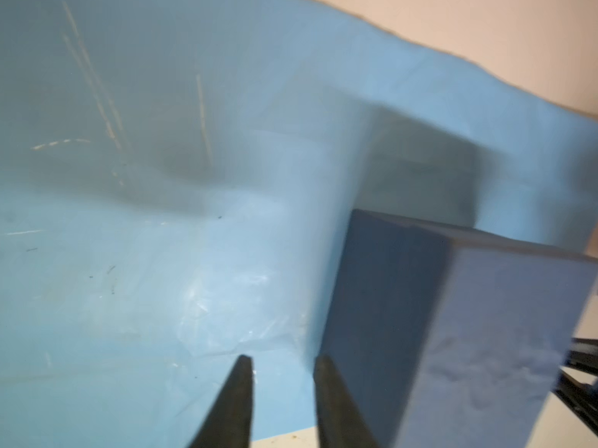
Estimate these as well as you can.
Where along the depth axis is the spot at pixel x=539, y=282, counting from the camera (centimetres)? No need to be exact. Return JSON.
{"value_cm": 14}

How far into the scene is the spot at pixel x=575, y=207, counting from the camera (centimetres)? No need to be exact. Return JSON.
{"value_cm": 28}

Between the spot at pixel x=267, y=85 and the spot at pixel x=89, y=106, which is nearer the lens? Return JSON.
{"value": "spot at pixel x=89, y=106"}

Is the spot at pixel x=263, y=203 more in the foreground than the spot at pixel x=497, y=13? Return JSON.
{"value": true}

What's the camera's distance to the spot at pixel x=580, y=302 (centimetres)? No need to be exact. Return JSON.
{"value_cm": 16}

